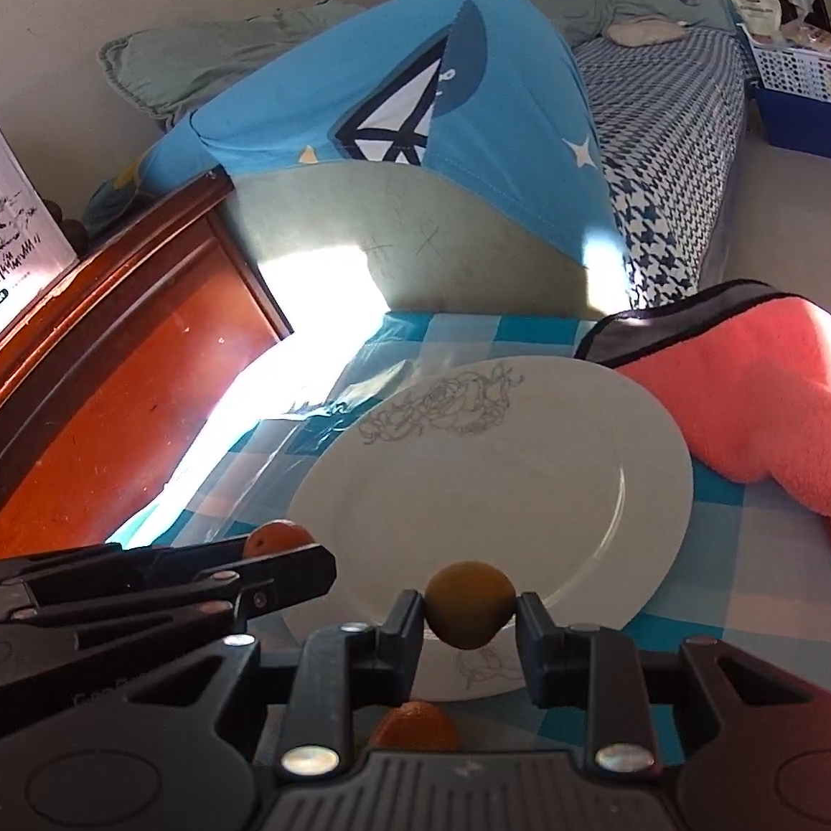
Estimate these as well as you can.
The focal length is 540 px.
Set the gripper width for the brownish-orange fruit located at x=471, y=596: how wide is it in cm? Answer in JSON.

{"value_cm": 2.3}

